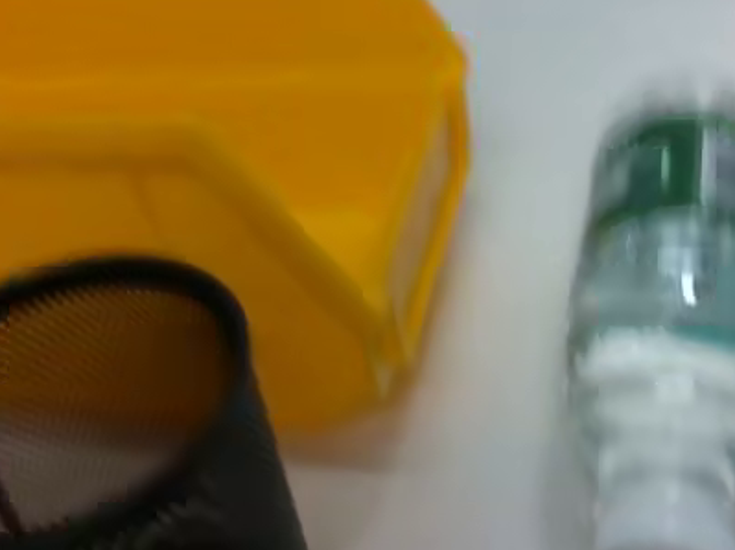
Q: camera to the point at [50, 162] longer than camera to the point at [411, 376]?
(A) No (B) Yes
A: (A)
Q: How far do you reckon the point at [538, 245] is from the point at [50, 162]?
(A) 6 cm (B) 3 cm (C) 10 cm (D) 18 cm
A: (D)
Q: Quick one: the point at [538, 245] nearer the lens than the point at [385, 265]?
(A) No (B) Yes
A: (A)
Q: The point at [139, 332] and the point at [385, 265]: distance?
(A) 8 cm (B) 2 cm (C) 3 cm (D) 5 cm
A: (A)
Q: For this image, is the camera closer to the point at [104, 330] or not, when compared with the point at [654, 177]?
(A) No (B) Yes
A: (B)
